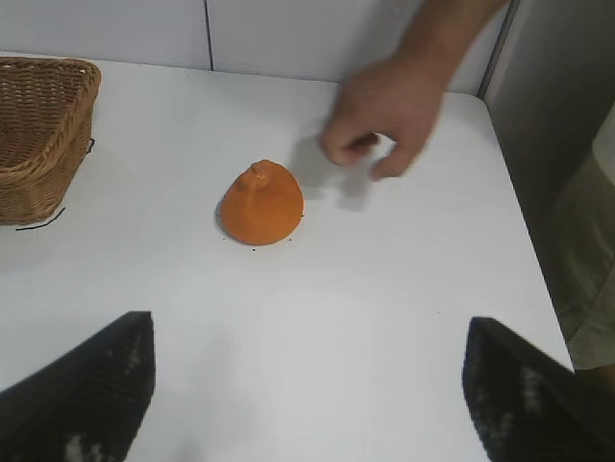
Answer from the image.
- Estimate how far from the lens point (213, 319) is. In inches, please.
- 16.3 inches
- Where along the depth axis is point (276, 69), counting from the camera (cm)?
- 71.4 centimeters
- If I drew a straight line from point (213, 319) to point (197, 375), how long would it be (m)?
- 0.052 meters
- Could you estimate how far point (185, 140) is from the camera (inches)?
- 23.5 inches
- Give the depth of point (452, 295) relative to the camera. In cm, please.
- 43.7 centimeters
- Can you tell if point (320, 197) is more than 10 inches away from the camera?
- Yes
